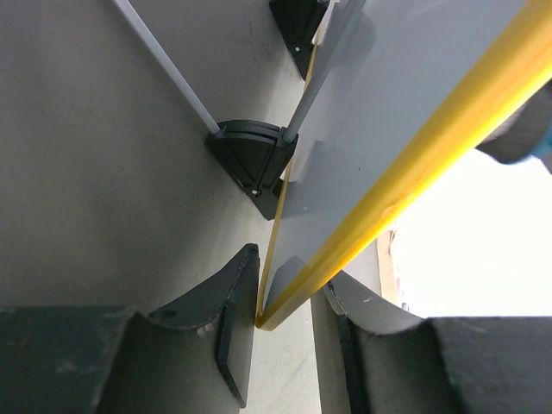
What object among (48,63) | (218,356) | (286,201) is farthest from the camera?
(286,201)

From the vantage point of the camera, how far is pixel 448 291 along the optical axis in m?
0.860

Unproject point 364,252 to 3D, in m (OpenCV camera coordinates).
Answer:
(0.117, 0.062, 0.470)

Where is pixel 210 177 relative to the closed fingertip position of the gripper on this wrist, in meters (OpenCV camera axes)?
(-0.035, -0.034, 0.017)

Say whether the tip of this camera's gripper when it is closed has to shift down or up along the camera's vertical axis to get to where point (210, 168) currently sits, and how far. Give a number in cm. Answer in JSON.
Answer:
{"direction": "up", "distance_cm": 3.8}

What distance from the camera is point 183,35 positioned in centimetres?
15.5

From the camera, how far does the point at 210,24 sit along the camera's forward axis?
6.95 inches

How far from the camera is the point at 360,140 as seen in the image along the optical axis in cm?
8.3

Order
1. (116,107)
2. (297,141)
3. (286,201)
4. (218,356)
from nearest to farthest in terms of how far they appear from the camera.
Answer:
1. (218,356)
2. (116,107)
3. (286,201)
4. (297,141)

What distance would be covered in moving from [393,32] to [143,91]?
0.094 metres

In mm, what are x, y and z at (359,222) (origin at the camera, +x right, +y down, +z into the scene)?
(16, 3, 69)

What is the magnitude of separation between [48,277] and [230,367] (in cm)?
5.9

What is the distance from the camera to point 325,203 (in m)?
0.092

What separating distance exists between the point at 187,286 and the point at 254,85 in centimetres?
13.5

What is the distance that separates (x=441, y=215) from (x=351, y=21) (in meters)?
0.797

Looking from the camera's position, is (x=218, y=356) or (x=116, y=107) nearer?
(x=218, y=356)

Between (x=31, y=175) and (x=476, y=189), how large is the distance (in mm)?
895

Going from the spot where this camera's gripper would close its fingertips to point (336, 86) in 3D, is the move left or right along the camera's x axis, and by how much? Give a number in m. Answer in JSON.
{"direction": "right", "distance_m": 0.021}

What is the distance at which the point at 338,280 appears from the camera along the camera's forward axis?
103 millimetres

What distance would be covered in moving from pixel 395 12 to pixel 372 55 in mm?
13

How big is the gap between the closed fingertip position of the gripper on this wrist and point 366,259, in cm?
36.0

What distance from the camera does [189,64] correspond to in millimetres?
157

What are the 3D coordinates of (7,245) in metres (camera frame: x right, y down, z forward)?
(-0.070, 0.010, 0.085)

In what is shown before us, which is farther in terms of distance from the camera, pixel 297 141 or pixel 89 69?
pixel 297 141

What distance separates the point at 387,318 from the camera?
2.96 inches

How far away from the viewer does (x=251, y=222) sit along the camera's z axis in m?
0.199

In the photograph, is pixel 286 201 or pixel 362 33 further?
pixel 286 201
